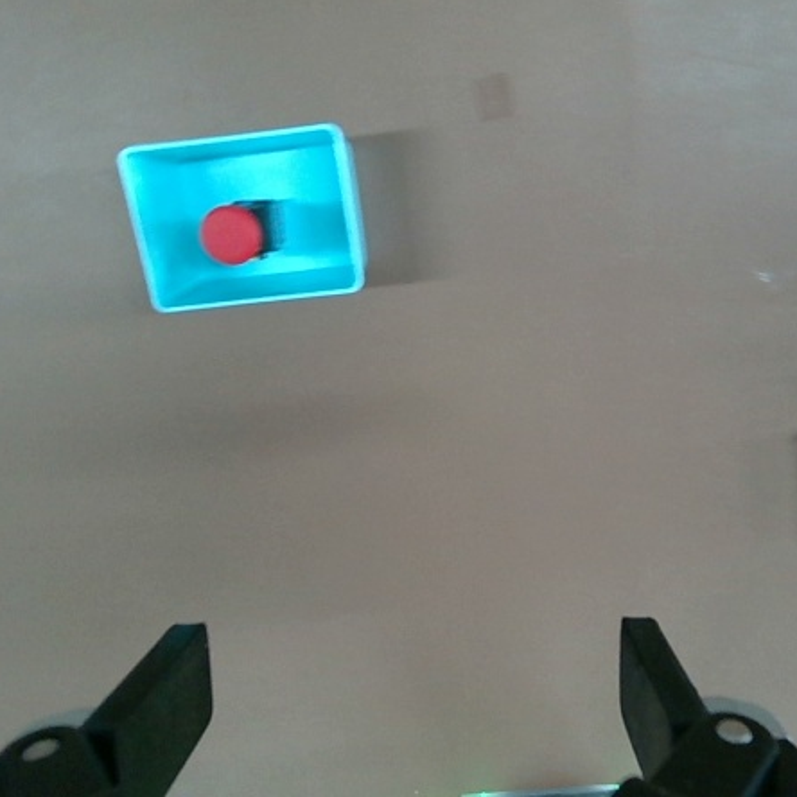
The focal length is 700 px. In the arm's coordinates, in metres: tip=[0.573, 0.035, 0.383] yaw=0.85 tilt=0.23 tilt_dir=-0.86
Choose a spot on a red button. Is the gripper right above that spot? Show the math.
Red button: pixel (234, 234)
Going straight down, the gripper lands at: (464, 298)
Gap right in the image ≈ -0.146 m
Gap up in the image ≈ 0.061 m
Image right, in the arm's axes = (cos(yaw), sin(yaw)) = (cos(0.85), sin(0.85)) = (0.660, 0.751)
Image up, in the arm's axes = (-sin(yaw), cos(yaw)) = (-0.751, 0.660)
Move = gap right · image right + gap up · image up = -0.146 · (0.660, 0.751) + 0.061 · (-0.751, 0.660) = (-0.142, -0.069) m
New position = tip + move = (0.573, 0.035) + (-0.142, -0.069) = (0.431, -0.034) m
Length of the move = √((-0.142)² + (-0.069)²) = 0.158 m
Lined up (within 0.02 m)? 0.158 ≥ 0.02, so no
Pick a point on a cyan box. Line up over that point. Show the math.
Cyan box: pixel (167, 279)
Going straight down, the gripper lands at: (464, 298)
Gap right in the image ≈ -0.206 m
Gap up in the image ≈ 0.028 m
Image right, in the arm's axes = (cos(yaw), sin(yaw)) = (cos(0.85), sin(0.85)) = (0.660, 0.751)
Image up, in the arm's axes = (-sin(yaw), cos(yaw)) = (-0.751, 0.660)
Move = gap right · image right + gap up · image up = -0.206 · (0.660, 0.751) + 0.028 · (-0.751, 0.660) = (-0.157, -0.136) m
New position = tip + move = (0.573, 0.035) + (-0.157, -0.136) = (0.416, -0.101) m
Length of the move = √((-0.157)² + (-0.136)²) = 0.208 m
Lined up already (within 0.02 m)? 0.208 ≥ 0.02, so no
